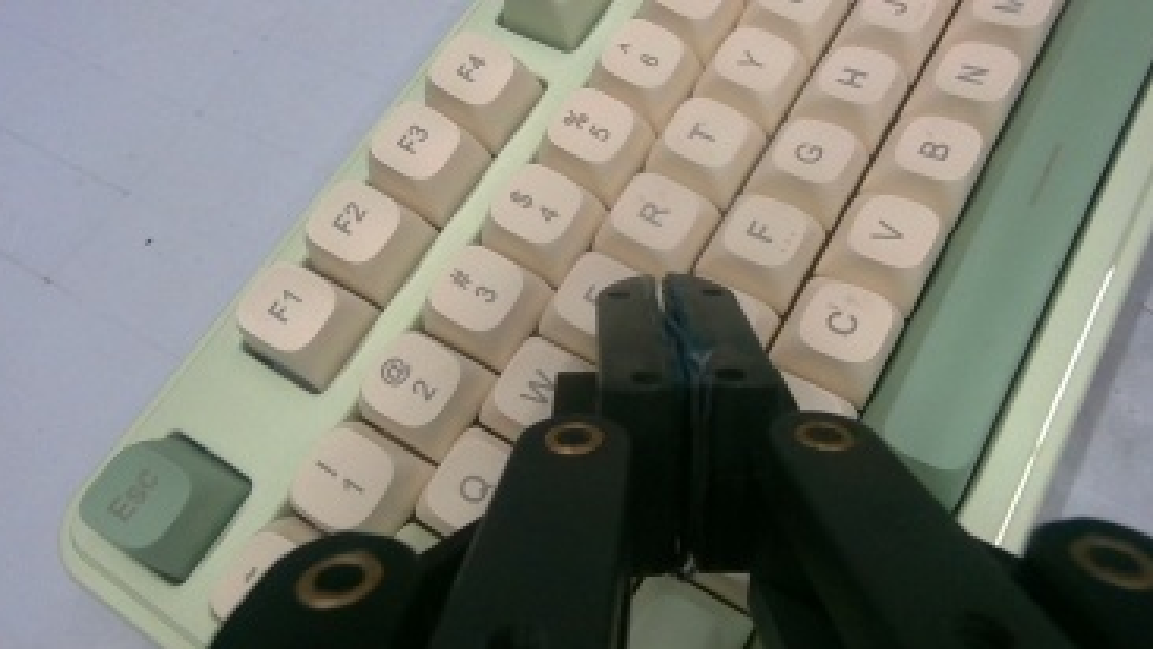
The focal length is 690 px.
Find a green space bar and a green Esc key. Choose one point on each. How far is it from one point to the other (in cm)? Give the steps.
Green space bar: pixel (930, 414), depth ≈ 10.5 cm
Green Esc key: pixel (165, 496), depth ≈ 10.8 cm
Gap in the image plane ≈ 12.0 cm
Depth gap = 10.8 - 10.5 = 0.3 cm
Distance = √(gap in the image plane² + depth gap²) = √(12.0² + 0.3²) = 12.0 cm
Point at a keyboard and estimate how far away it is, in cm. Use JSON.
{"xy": [896, 162], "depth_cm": 12.0}
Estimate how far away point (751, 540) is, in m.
0.086
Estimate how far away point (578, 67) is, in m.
0.139
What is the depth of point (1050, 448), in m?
0.108
